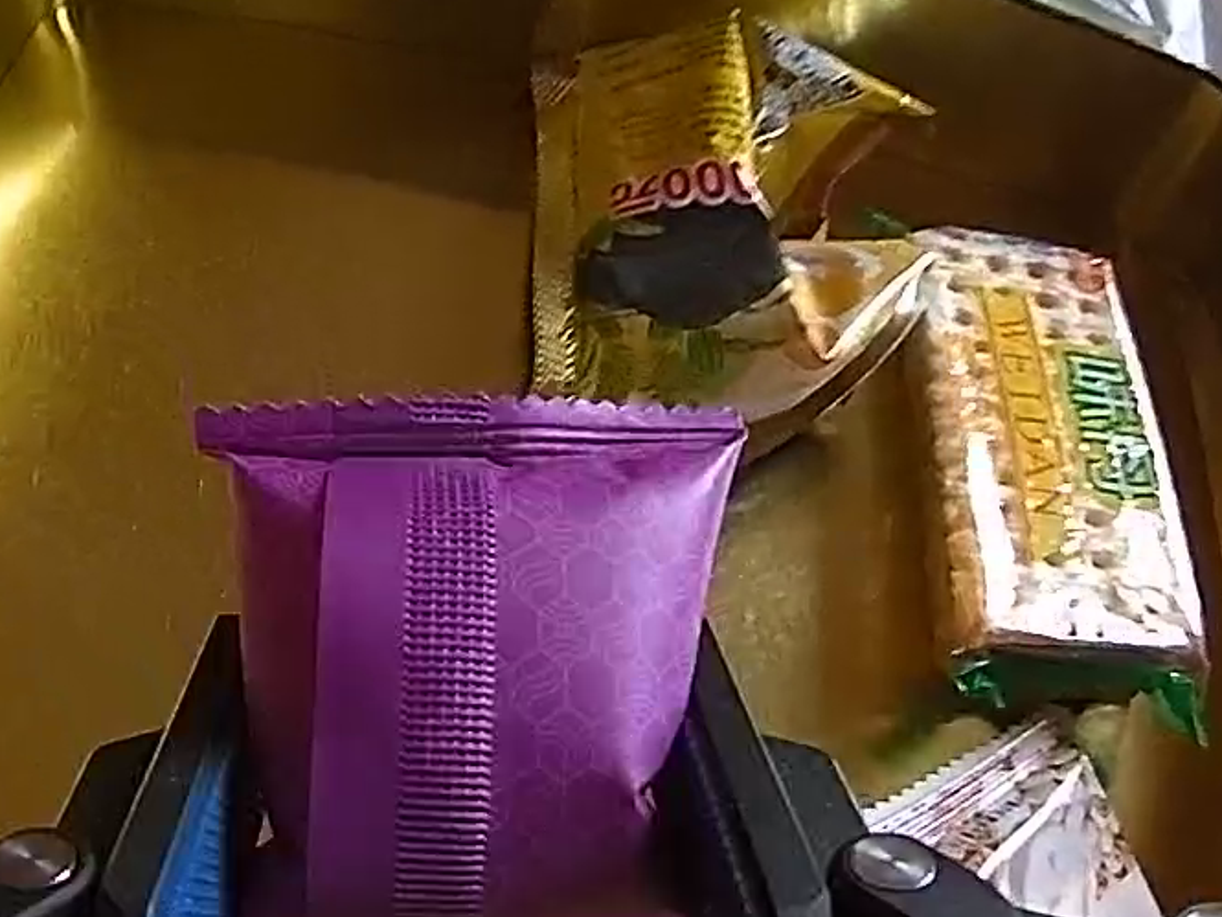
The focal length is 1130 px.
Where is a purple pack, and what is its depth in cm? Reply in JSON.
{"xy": [467, 583], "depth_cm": 9.1}
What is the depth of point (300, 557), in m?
0.092
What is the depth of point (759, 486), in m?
0.187
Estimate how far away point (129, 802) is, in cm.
8.2
